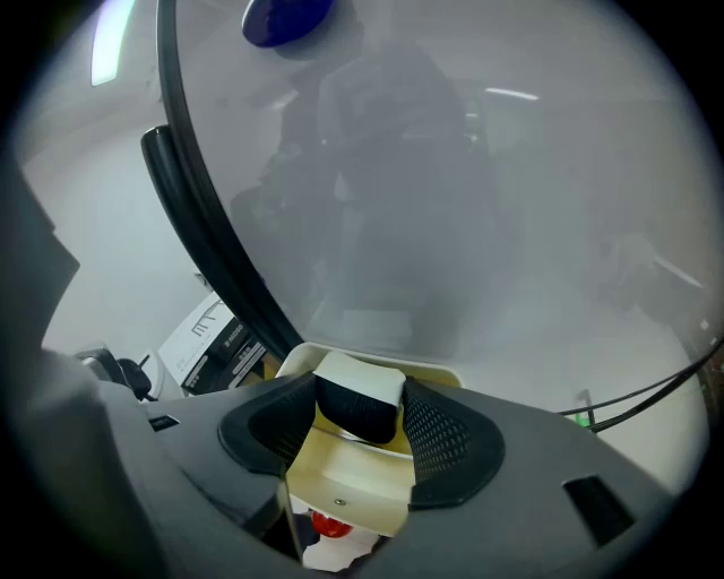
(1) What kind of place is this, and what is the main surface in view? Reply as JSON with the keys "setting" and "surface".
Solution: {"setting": "indoor room", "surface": "glossy white board"}
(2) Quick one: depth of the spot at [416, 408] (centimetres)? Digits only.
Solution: 8.2
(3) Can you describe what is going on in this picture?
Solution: A gripper with dark textured fingertips is holding a white and black block, which looks like a board eraser, at a cream-colored tray. Behind it is a large, glossy white board with a dark frame along its left side. Faint reflections of a person and ceiling lights show on the board.
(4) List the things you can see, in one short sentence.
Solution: I can see a white board, a cream tray, a white and black block, a red round object, a blue rounded object, a printed box, dark cables and the gripper.
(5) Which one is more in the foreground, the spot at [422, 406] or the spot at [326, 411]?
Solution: spot at [422, 406]
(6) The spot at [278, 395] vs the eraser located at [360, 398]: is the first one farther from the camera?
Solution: Nope
